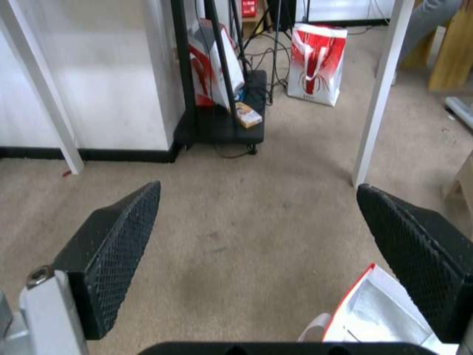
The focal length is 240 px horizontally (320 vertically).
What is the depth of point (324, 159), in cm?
105.7
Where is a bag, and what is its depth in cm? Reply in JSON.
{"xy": [318, 48], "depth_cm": 127.0}
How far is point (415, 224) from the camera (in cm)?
8.6
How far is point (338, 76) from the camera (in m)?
1.348
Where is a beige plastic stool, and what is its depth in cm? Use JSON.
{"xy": [460, 185], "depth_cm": 79.7}
